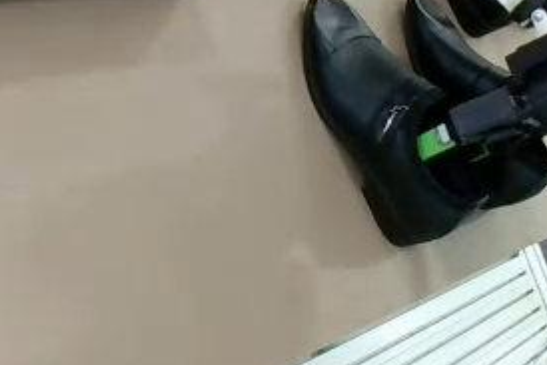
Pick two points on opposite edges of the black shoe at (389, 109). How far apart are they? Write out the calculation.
Actual span ≈ 10.4 cm
Opposite edges: (336, 137), (433, 86)
Span in the image = √((433 - 336)² + (137 - 86)²) = 110 px
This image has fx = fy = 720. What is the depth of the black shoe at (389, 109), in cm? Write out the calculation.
Depth = focal length · actual span / span in the image = 720 · 10.4 / 110 = 68.1 cm
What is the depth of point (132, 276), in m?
0.52
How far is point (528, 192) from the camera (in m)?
0.78
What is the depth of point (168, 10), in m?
0.59
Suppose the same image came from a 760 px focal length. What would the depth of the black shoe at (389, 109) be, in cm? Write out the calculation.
Depth = focal length · actual span / span in the image = 760 · 10.4 / 110 = 71.9 cm
